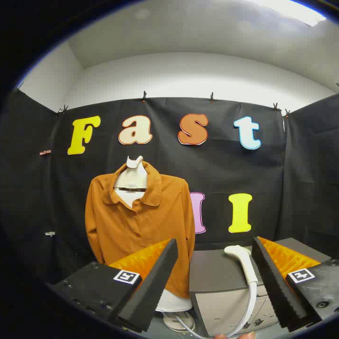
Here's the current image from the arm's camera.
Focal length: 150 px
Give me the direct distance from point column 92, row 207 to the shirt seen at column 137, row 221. Roughly 8.2 inches.
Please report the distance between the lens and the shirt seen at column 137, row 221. Roughly 20.7 inches.
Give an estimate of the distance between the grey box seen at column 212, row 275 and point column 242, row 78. Roughly 67.2 inches.
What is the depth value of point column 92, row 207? Roughly 21.8 inches.
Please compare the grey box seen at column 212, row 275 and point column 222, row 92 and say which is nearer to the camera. The grey box seen at column 212, row 275.
